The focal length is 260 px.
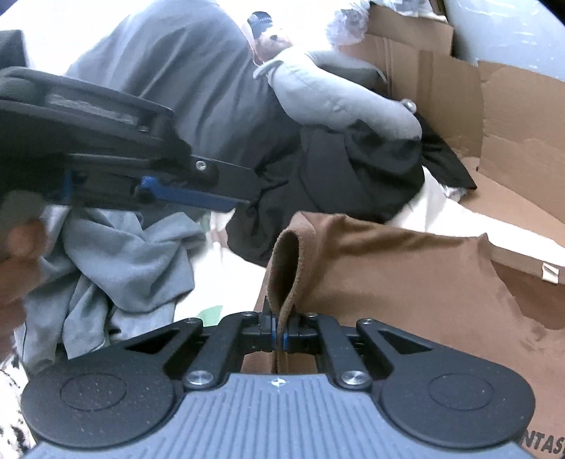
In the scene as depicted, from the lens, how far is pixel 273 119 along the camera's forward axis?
1.259 ft

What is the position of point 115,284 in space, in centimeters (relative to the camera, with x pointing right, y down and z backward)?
(-20.9, 5.6, -28.0)

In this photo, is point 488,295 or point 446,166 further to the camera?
point 446,166

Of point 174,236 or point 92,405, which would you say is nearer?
point 92,405

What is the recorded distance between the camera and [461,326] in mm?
186

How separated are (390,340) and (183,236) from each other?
334mm

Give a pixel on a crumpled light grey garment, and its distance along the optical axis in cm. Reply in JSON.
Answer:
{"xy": [117, 261], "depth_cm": 29.4}

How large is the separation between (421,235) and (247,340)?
0.758 ft

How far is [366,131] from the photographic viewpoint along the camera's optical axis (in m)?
0.28

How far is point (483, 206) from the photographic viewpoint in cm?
31.2

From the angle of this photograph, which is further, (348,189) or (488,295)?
(348,189)

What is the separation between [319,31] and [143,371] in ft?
1.92

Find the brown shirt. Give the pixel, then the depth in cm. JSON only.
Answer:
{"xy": [405, 268], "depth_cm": 24.4}

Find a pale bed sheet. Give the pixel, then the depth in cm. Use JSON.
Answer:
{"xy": [441, 208], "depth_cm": 28.2}

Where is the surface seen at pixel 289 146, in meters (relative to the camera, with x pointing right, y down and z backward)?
(0.012, -0.136, -0.368)

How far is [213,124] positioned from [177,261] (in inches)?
8.53

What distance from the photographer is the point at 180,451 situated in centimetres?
3.4

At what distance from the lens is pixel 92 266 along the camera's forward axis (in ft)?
0.90

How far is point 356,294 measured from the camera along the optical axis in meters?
0.23

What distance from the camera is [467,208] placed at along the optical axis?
0.31m
